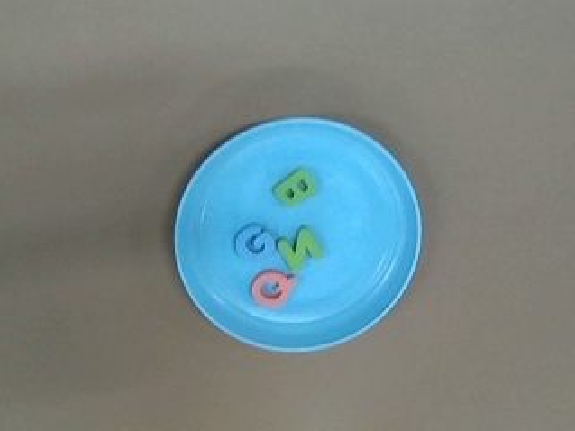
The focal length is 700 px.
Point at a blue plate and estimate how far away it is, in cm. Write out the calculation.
Pixel: (296, 222)
Endpoints: (175, 234), (420, 234)
Size in the image = 420 - 175 = 245 px
True size ≈ 19.5 cm
Distance = focal length * true size / size in the image = 700 * 19.5 / 245 = 55.7 cm
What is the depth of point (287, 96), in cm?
54.3
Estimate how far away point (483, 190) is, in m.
0.578
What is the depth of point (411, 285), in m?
0.599
